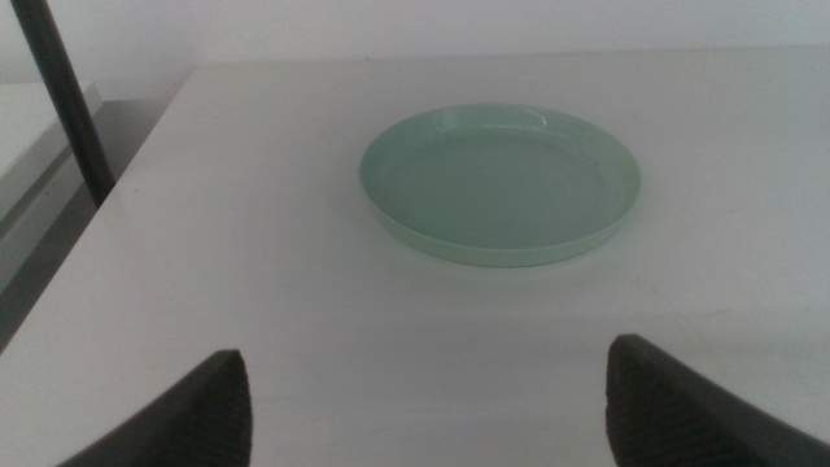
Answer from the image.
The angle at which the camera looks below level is 37°.
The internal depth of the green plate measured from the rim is 0.016 metres.
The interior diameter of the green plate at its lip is 0.182 metres.
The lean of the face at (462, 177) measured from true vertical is 90°.
